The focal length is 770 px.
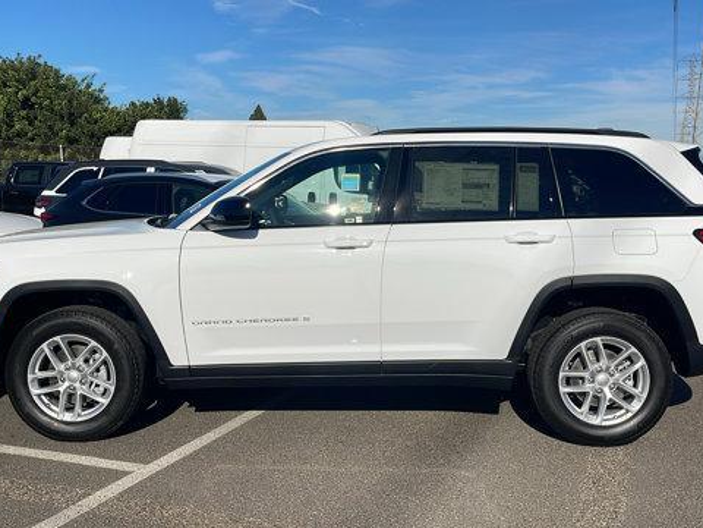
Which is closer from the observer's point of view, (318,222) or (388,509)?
(388,509)

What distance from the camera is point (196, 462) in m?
4.30

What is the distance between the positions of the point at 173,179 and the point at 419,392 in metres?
4.67

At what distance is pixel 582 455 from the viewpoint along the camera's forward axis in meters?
4.44

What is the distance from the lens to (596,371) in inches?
178

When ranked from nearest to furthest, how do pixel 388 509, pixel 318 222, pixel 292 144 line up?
pixel 388 509 → pixel 318 222 → pixel 292 144

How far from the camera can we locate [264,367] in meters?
4.49

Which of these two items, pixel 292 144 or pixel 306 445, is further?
pixel 292 144

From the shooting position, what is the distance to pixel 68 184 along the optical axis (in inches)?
488

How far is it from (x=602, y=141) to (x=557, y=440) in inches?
71.7

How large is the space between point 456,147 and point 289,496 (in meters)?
2.23

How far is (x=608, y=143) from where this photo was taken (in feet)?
15.2

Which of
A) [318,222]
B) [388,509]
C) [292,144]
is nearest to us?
[388,509]

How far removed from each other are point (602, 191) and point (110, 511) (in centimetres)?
321

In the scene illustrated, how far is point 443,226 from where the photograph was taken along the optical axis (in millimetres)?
4445

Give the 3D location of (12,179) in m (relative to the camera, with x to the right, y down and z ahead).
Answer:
(-7.81, -1.94, 17.62)

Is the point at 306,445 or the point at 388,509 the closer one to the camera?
the point at 388,509

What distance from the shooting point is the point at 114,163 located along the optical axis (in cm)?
1270

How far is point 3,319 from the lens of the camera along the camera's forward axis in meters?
4.56

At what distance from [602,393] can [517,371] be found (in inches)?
21.2

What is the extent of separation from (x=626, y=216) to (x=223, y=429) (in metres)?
2.77

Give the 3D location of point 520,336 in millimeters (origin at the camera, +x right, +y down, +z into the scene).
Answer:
(983, 421, 4482)

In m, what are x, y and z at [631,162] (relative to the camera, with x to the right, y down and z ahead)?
(1.66, -0.60, 4.58)
